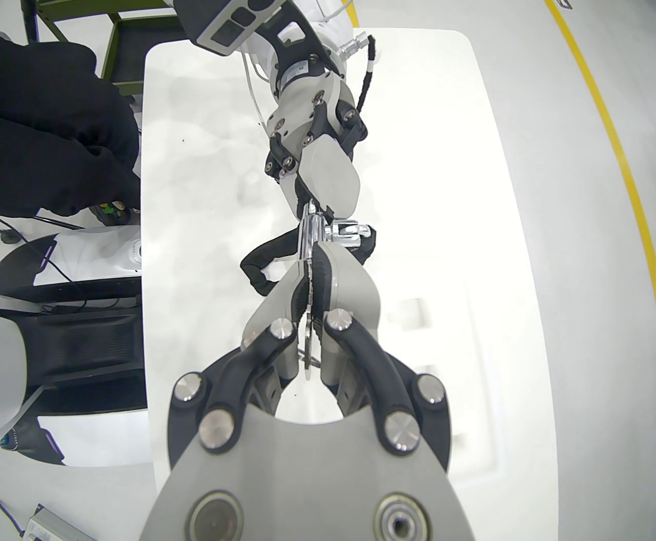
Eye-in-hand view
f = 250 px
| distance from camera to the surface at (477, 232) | 380 millimetres |
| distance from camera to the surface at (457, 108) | 411 millimetres |
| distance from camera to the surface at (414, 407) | 67 millimetres |
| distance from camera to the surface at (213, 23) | 137 millimetres |
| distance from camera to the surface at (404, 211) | 379 millimetres |
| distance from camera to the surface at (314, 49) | 195 millimetres |
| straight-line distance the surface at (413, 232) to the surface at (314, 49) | 267 millimetres |
